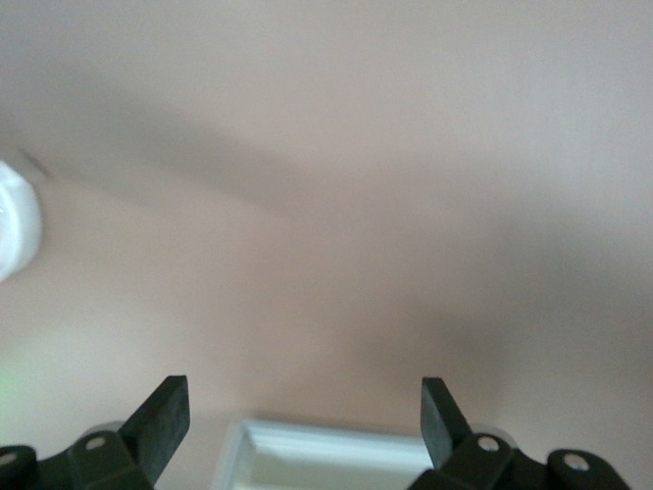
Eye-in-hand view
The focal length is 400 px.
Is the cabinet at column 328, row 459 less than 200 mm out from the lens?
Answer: no
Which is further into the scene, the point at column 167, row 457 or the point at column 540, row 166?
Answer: the point at column 540, row 166
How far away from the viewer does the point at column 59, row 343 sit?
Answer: 412 mm
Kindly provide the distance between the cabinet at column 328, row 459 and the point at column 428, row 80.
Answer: 385 mm
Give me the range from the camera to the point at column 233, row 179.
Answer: 325 mm
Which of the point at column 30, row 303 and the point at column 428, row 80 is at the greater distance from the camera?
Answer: the point at column 30, row 303
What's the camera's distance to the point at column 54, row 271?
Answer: 374 mm
